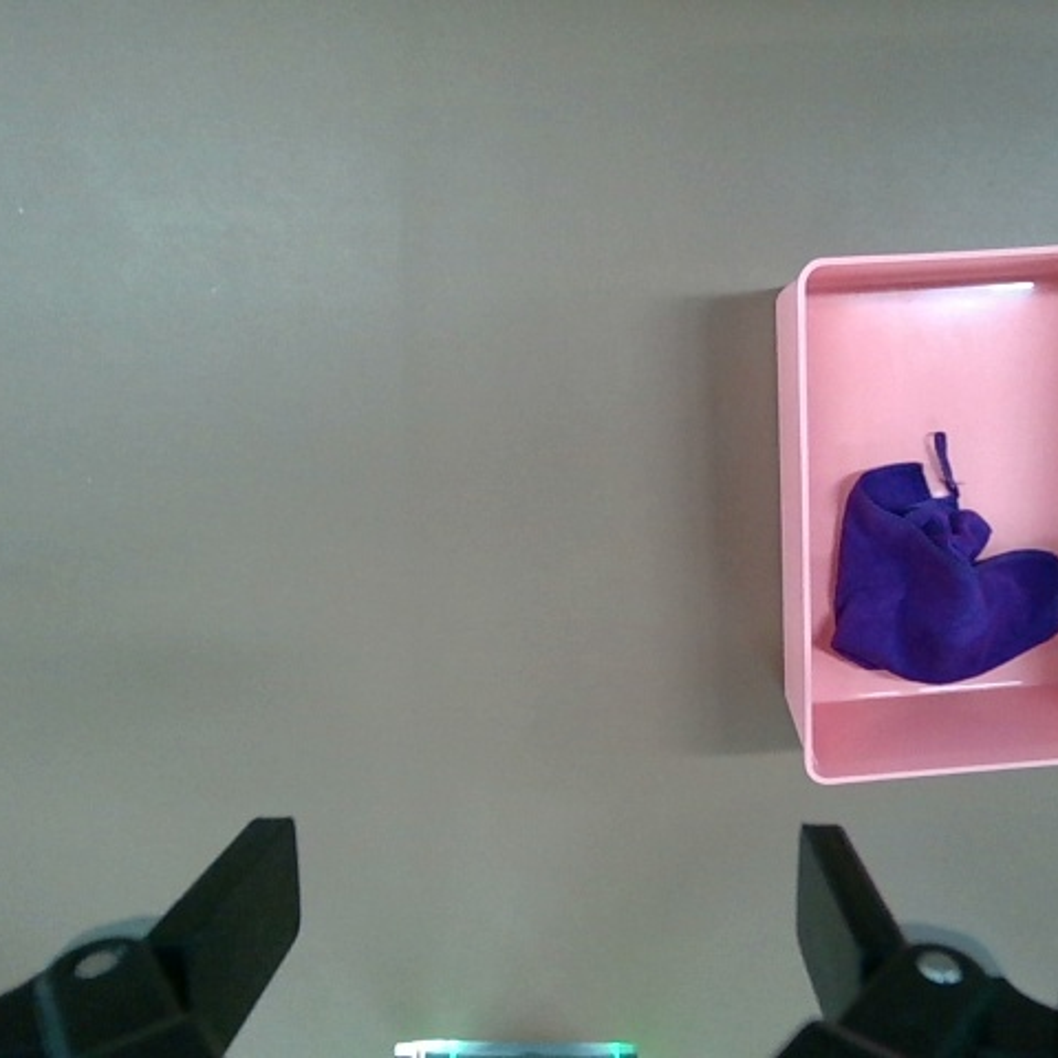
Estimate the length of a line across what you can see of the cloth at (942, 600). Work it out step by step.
Real size ≈ 16.2 cm
Endpoints: (847, 499), (1001, 663)
Size in pixels = √((1001 - 847)² + (663 - 499)²) = 225 px
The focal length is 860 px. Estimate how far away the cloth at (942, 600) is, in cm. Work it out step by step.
Depth = focal length × real size / size in pixels = 860 × 16.2 / 225 = 61.9 cm
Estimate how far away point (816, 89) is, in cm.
54.0
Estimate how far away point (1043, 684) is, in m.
0.63
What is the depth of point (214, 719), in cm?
62.2
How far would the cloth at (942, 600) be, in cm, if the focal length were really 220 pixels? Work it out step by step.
Depth = focal length × real size / size in pixels = 220 × 16.2 / 225 = 15.8 cm
